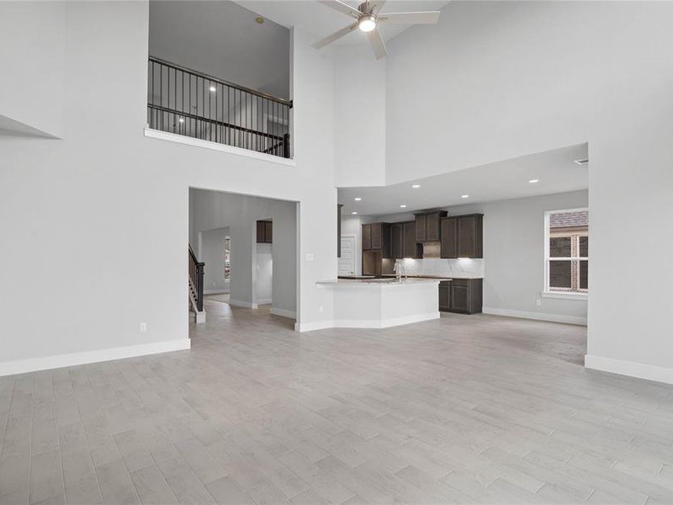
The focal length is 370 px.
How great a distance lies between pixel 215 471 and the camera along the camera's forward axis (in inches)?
81.9

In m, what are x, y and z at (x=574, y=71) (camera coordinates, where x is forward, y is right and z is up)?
(4.39, 2.77, 2.11)

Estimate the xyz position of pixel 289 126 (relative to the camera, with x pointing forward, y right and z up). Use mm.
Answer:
(6408, -818, 2187)

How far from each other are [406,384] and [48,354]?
3.89 meters

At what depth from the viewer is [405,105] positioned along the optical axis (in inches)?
250

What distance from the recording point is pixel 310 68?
6.48 metres

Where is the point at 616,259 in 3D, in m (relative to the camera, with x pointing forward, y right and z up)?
(4.10, 3.04, -0.08)

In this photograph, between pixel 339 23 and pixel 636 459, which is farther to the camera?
pixel 339 23

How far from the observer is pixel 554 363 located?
4444 mm

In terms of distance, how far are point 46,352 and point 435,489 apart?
4242mm

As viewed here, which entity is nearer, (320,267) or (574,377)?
(574,377)

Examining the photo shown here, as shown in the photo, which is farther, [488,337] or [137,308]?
[488,337]

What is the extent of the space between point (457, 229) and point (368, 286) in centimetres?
361

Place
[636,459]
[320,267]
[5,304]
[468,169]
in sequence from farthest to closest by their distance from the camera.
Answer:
[320,267], [468,169], [5,304], [636,459]

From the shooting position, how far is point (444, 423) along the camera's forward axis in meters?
2.75

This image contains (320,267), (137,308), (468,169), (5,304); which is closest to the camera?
(5,304)

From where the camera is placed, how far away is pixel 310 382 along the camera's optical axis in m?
3.66

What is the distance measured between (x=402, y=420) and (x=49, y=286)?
3.97 metres

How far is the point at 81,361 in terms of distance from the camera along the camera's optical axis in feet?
13.7

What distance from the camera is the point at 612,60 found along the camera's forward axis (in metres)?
4.10

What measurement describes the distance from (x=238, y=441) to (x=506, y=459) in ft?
5.53

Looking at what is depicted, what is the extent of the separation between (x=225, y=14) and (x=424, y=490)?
23.7 ft

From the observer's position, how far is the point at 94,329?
4.27 metres
